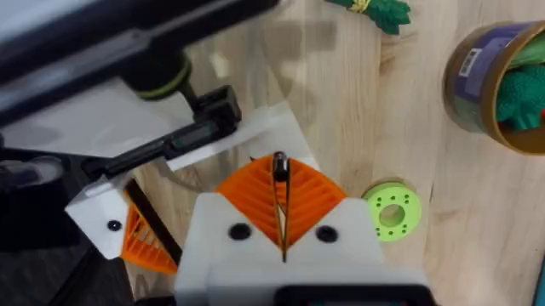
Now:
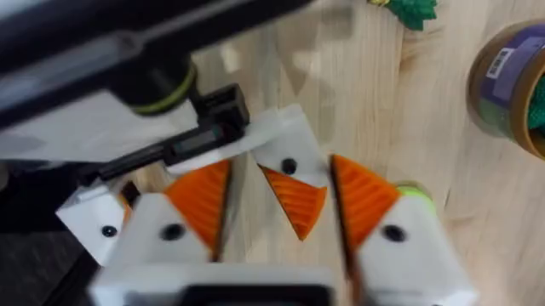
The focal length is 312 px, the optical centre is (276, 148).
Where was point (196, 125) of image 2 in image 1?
[192, 121]
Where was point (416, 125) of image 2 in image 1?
[398, 123]
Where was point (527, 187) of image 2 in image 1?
[505, 179]
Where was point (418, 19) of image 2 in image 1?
[394, 24]
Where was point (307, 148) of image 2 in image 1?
[294, 140]
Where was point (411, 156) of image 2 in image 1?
[395, 153]
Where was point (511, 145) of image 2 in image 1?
[487, 140]
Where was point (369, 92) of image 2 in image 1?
[352, 93]
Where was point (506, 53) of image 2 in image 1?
[474, 53]
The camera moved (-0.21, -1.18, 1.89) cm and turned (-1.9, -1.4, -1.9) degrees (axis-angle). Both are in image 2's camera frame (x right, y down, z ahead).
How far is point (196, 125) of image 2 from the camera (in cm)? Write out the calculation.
Same point in image 1: (192, 121)
Lens distortion: small
Corrected for the turn = (192, 121) rotated by (1.9, 1.4, 1.9) degrees = (201, 108)
Parallax in y = 108 − 125 = -17 px
Pixels from centre = 108 − 148 = -40 px
Depth = (focal length × move down − pixels from centre × move ahead) ÷ parallax = (312 × (-1.18) − (-40) × 1.89) ÷ (-17) = (-368.16 − (-75.6)) ÷ (-17) = -292.56 ÷ (-17) = 17.2 cm
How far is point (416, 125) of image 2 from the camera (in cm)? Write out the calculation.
Same point in image 1: (398, 123)
Lens distortion: small
Corrected for the turn = (398, 123) rotated by (1.9, 1.4, 1.9) degrees = (408, 117)
Parallax in x = 408 − 416 = -8 px, too small to triangulate
Estimated depth ≈ 38.3 cm
